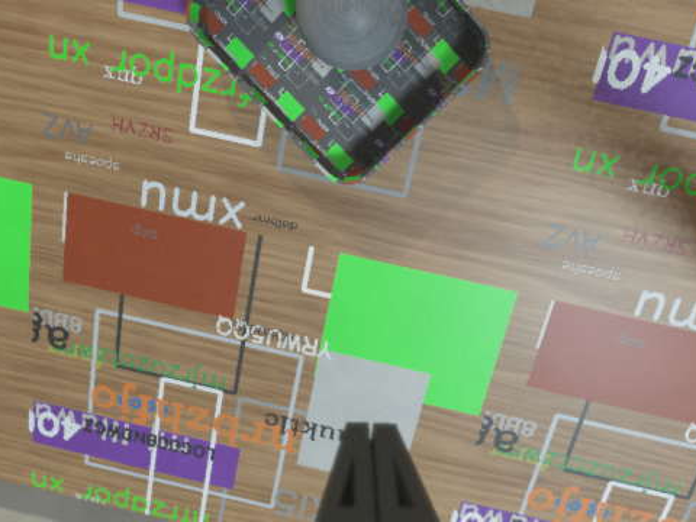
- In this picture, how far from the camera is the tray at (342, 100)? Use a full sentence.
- The distance from the camera to the tray at (342, 100) comes out to 42.1 cm.
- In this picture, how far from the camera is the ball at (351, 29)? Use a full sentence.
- The distance from the camera to the ball at (351, 29) comes out to 34.3 cm.
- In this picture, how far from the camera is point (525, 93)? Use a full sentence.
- The distance from the camera to point (525, 93) comes out to 41.1 cm.
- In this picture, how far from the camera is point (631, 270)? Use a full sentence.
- The distance from the camera to point (631, 270) comes out to 44.2 cm.
